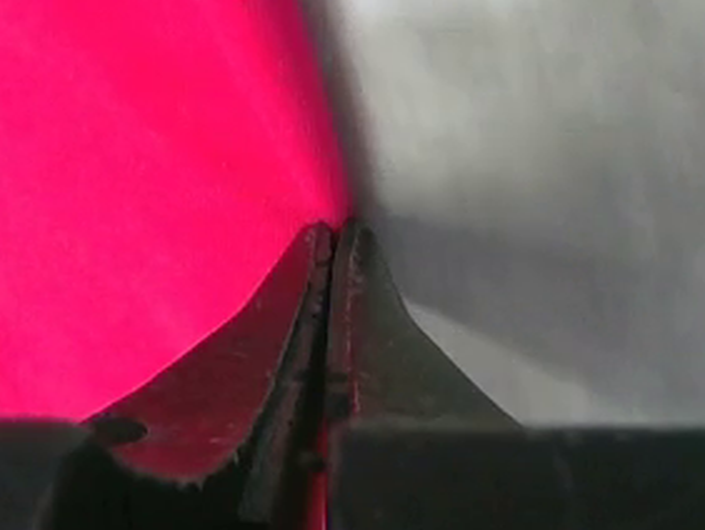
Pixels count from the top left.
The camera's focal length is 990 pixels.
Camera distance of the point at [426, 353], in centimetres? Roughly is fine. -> 10 cm
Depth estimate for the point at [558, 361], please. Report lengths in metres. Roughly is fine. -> 0.15 m
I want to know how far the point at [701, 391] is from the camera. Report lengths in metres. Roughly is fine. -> 0.14 m
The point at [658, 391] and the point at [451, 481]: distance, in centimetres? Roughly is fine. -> 12 cm
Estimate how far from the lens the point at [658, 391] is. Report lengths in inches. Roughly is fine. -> 6 in
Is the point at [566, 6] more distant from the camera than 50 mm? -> yes
